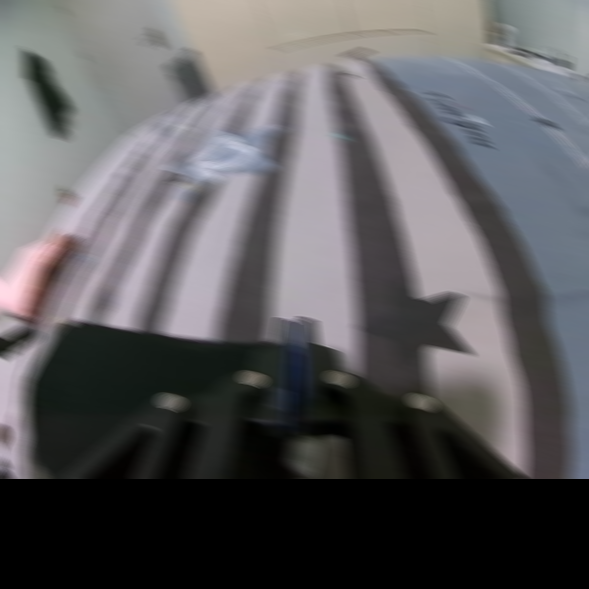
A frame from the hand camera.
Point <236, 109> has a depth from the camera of 52.5 cm.
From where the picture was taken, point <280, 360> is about 8.5 cm away.
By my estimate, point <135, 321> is 20.7 cm from the camera.
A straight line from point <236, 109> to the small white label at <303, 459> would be 60.0 cm long.
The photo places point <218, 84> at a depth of 123.9 cm.
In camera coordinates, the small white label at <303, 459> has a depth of 10.6 cm.
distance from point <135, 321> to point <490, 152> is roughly 41.1 cm
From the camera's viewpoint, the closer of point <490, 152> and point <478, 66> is point <490, 152>.
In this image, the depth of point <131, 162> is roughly 56.2 cm.
